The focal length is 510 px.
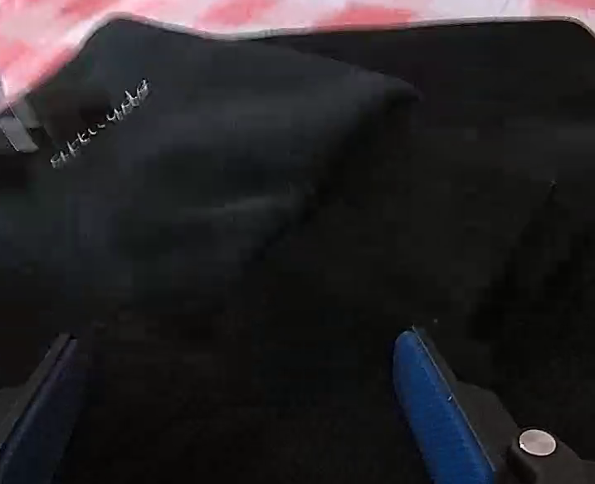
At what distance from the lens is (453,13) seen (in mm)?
298

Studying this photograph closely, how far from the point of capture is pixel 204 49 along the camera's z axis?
0.744 feet

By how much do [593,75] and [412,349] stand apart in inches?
6.46

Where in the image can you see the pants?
(405, 228)

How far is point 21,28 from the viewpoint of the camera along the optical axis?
472 mm

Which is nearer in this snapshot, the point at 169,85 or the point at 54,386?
the point at 54,386

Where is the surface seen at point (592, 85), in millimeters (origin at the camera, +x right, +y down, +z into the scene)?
(128, -65, 188)

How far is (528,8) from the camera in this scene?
0.29 metres

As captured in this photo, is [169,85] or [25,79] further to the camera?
[25,79]

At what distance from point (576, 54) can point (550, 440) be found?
0.19 meters

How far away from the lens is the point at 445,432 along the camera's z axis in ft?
0.28

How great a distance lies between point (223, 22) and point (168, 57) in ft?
0.45

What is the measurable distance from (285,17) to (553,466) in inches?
13.12

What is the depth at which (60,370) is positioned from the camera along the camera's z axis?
9.4cm

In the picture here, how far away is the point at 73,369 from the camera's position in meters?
0.10

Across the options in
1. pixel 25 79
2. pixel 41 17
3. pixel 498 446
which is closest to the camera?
pixel 498 446

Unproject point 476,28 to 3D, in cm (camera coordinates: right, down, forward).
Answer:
(8.7, -9.9, 21.9)

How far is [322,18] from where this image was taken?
323 millimetres
